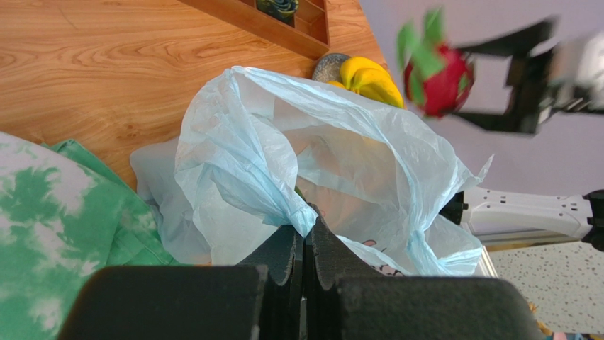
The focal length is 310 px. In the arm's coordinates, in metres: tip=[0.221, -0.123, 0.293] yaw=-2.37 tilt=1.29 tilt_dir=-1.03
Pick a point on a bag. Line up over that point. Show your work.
Bag: pixel (276, 141)
Where the gripper would land: (160, 248)
Offset right in the picture ≈ -0.027 m (measured in the arm's xy plane; from this camera angle, the point appears right of the landing spot)
Offset up in the picture ≈ 0.024 m
Picture right, in the arm's axes = (cos(yaw), sin(yaw)) = (cos(-2.37), sin(-2.37)) = (-0.717, -0.697)
Picture up, in the arm's axes = (-sin(yaw), cos(yaw)) = (0.697, -0.717)
Move = offset right × picture right + offset up × picture up = -0.027 × (-0.717, -0.697) + 0.024 × (0.697, -0.717) = (0.036, 0.002) m
New position = tip + move = (0.221, -0.123) + (0.036, 0.002) = (0.257, -0.121) m
Length of the move = √(0.036² + 0.002²) = 0.036 m
Lined up already (within 0.02 m)? 0.036 ≥ 0.02, so no
